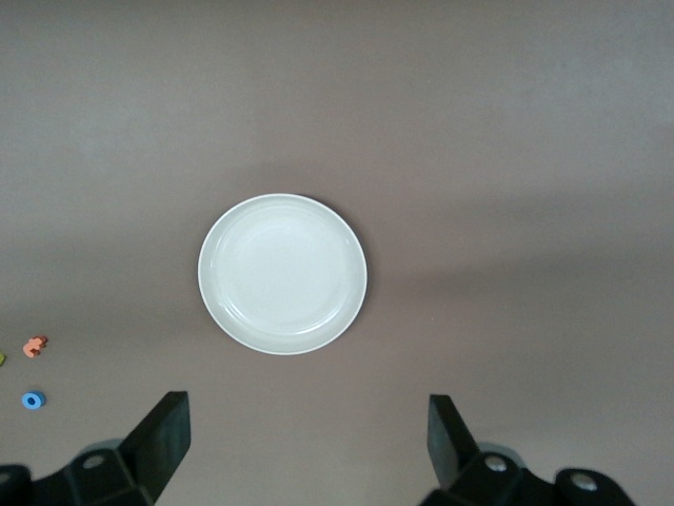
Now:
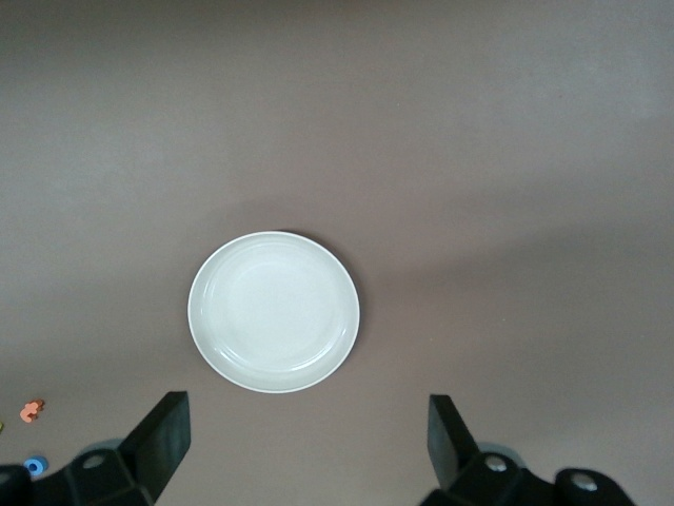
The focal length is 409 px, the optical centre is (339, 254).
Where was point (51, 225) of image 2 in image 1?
[71, 164]
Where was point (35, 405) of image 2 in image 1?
[38, 341]
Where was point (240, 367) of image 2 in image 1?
[243, 325]
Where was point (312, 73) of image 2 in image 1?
[347, 40]
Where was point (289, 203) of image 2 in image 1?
[309, 169]
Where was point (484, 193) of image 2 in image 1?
[503, 180]
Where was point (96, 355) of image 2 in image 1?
[103, 299]
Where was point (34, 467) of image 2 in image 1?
[32, 401]
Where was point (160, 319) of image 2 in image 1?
[169, 270]
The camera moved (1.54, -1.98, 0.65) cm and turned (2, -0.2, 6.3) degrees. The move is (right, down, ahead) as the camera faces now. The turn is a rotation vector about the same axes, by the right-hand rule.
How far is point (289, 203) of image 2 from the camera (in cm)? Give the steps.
Match in image 1: (309, 169)
Lens distortion: small
With the camera's turn undone = (309, 169) rotated by (-2, 0.2, -6.3) degrees = (302, 187)
Shift in y = 187 - 203 = -16 px
Pixels from centre = 187 - 254 = -67 px
Depth = (focal length · move down - pixels from centre · move ahead) / shift = (409 · (-1.98) - (-67) · 0.65) / (-16) = (-809.82 - (-43.55)) / (-16) = -766.27 / (-16) = 47.9 cm
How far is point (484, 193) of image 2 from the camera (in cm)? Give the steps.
Match in image 1: (503, 180)
Lens distortion: small
With the camera's turn undone = (503, 180) rotated by (-2, 0.2, -6.3) degrees = (495, 177)
Shift in y = 177 - 193 = -16 px
Pixels from centre = 177 - 254 = -77 px
Depth = (focal length · move down - pixels from centre · move ahead) / shift = (409 · (-1.98) - (-77) · 0.65) / (-16) = (-809.82 - (-50.05)) / (-16) = -759.77 / (-16) = 47.5 cm
